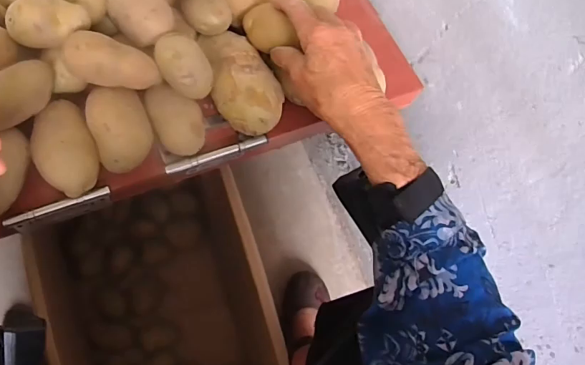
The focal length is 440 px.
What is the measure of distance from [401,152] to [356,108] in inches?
1.82

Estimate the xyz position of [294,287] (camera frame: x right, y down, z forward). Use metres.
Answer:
(0.007, 0.186, 0.773)

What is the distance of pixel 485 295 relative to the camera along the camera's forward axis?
29.2cm

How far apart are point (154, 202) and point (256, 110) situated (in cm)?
39.3

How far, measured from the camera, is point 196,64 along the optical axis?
35.8 centimetres

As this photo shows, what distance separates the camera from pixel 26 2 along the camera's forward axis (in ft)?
0.966

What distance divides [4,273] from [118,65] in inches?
20.31

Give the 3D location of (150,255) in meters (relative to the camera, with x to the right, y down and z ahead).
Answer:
(-0.236, 0.126, 0.711)

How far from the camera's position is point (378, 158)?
1.020ft

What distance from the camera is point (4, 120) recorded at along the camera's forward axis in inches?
11.50

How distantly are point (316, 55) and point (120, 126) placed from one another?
16.6 centimetres

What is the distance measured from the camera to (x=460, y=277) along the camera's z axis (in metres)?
0.298

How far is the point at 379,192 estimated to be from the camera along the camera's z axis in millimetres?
329

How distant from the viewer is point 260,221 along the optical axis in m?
0.838

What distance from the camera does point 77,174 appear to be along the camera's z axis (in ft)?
1.089

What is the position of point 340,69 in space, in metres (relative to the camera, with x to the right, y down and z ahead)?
(0.039, -0.085, 0.327)
